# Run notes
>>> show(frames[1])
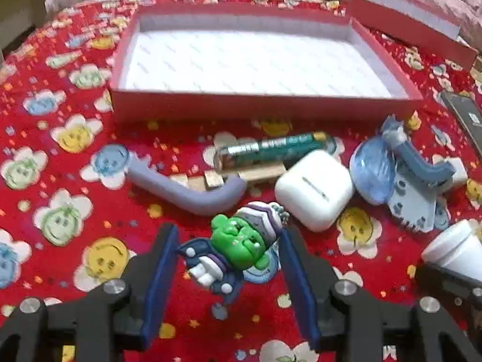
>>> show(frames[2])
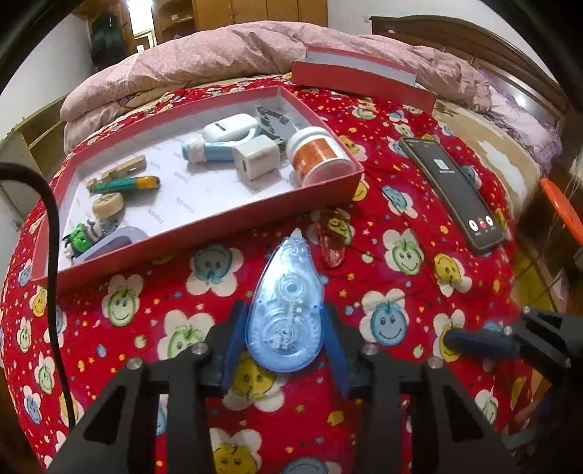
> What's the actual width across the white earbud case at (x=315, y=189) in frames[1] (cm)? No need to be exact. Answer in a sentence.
I'd say 4 centimeters.
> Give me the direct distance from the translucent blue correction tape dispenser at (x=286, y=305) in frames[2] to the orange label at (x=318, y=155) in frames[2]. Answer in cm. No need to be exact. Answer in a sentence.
It comes to 10 centimeters.
